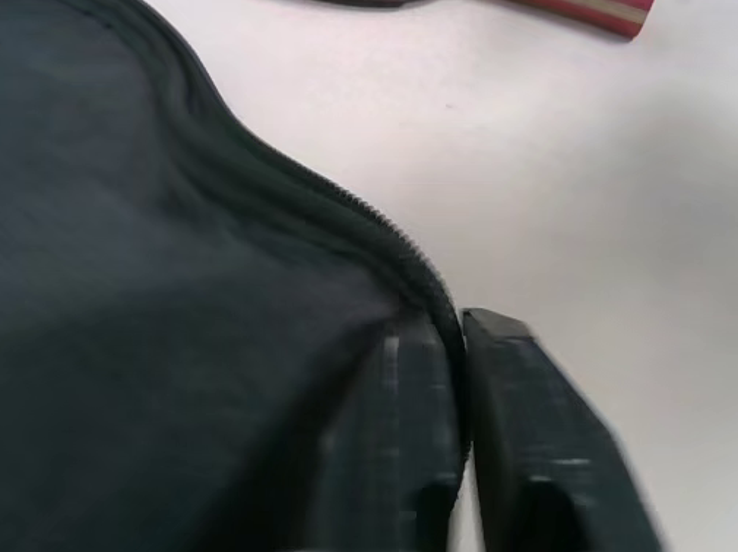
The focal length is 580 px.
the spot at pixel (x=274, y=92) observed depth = 8.0 inches.
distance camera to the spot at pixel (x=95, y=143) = 6.5 inches.
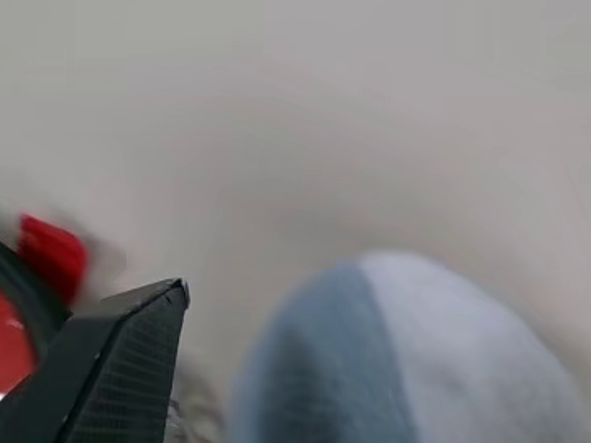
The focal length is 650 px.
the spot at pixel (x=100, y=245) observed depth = 7.2 inches.
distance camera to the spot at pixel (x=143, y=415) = 3.3 inches.
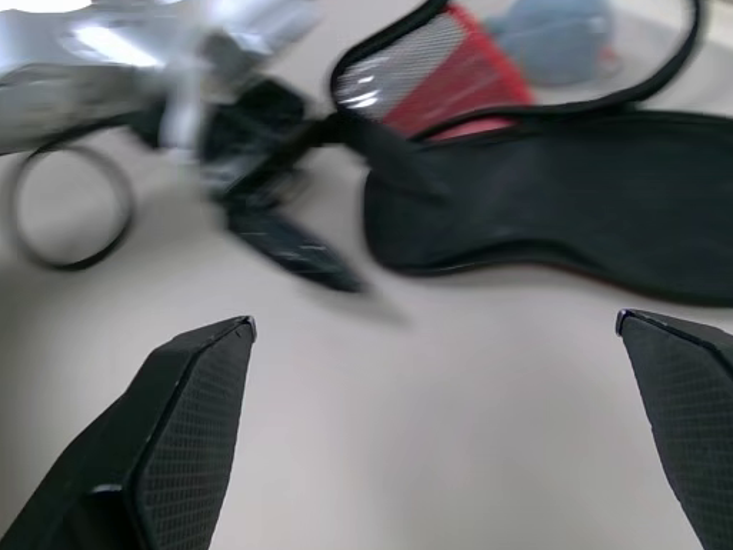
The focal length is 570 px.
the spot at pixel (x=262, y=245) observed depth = 10.9 inches.
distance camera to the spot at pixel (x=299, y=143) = 11.8 inches.
